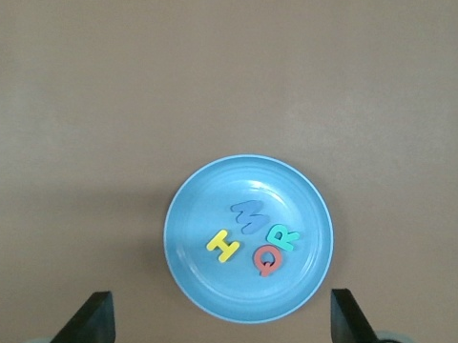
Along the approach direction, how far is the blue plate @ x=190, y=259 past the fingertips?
Roughly 10.9 inches ahead of the tips.
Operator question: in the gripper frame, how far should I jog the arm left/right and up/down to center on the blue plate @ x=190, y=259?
Move 2.2 inches left and 3.7 inches down.
